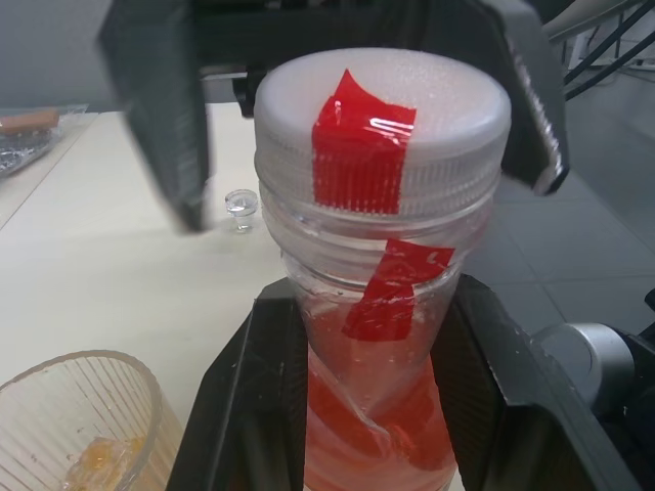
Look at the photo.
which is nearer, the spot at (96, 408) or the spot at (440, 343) The spot at (440, 343)
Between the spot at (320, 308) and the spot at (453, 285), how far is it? 22 mm
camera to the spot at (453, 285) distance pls 65 mm
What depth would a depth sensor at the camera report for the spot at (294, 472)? 63 mm
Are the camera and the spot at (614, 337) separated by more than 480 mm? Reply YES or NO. NO
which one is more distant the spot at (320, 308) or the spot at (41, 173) The spot at (41, 173)
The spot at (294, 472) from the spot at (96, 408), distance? 140 mm
